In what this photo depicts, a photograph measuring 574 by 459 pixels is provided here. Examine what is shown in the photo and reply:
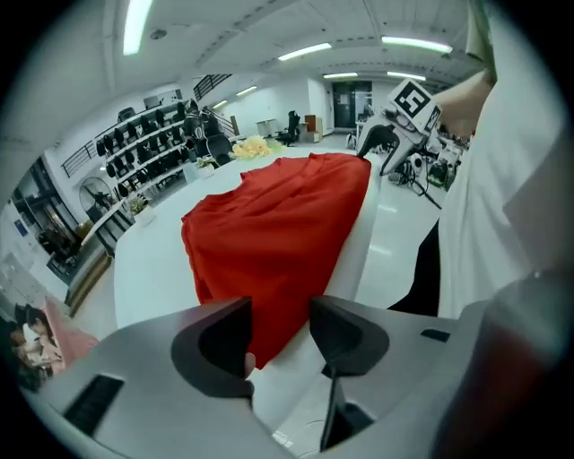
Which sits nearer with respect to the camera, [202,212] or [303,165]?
[202,212]

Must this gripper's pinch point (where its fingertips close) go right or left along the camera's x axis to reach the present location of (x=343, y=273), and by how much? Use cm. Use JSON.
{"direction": "right", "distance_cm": 5.9}

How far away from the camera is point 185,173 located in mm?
2020

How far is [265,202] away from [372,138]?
10.93 inches

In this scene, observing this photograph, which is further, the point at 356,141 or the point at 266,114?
the point at 266,114

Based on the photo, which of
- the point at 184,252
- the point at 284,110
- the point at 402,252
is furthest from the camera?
the point at 284,110

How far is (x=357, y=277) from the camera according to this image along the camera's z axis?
13.6 centimetres

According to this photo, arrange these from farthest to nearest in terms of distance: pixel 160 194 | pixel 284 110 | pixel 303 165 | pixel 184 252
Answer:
pixel 284 110, pixel 160 194, pixel 303 165, pixel 184 252

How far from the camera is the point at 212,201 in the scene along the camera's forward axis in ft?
0.798

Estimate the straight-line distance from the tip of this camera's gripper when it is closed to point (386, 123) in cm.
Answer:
34.7

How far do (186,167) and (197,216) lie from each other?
2530 millimetres

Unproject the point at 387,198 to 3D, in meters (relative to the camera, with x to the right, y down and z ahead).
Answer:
(1.358, -0.408, 1.507)

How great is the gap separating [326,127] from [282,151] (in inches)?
245.16

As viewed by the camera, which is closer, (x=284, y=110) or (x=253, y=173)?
(x=253, y=173)

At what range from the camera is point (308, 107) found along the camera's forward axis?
3764 mm

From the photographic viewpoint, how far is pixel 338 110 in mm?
4689

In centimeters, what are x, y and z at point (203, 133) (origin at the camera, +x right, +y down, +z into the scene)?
(-94.2, -112.5, 123.2)

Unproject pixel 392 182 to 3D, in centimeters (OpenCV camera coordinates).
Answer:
(171.9, -74.9, 174.2)

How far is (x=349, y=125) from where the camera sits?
4.851m

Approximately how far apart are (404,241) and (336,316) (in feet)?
4.953

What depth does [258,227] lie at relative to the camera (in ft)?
0.497

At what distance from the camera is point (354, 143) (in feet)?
10.167

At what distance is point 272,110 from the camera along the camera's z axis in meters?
4.332

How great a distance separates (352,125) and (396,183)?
17.067ft

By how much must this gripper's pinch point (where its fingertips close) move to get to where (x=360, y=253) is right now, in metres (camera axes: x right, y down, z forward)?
(0.090, -0.023, 0.048)

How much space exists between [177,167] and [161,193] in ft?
3.433

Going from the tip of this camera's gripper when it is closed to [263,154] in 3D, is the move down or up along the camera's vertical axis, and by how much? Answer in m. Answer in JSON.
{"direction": "up", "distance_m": 0.376}
